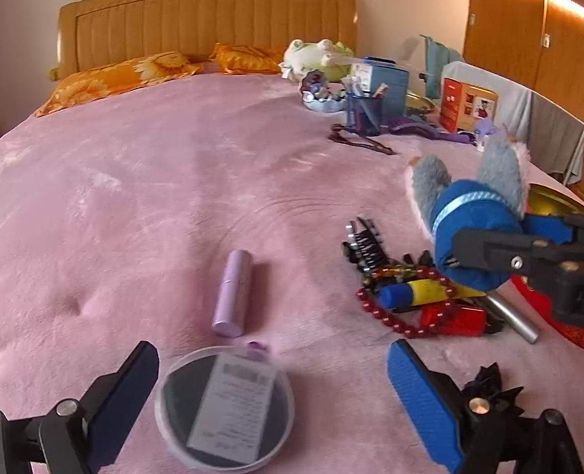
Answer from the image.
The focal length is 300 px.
A string stretched from the spot at 144,262 to the spot at 330,463 would measure 22.4 cm.
The distance from the camera to the spot at 166,117 is 63.8 cm.
Of the two, the spot at 453,218 and the spot at 290,64, the farther is the spot at 290,64.
Checking the spot at 144,262 against the spot at 330,463, the one with less depth is the spot at 330,463.
Looking through the camera, the spot at 492,340 is about 20.8 cm away.
The distance between the camera and the spot at 148,207 comes out to 32.9 cm.
The distance from the spot at 290,64 to the spot at 166,117 is 70.9 cm.
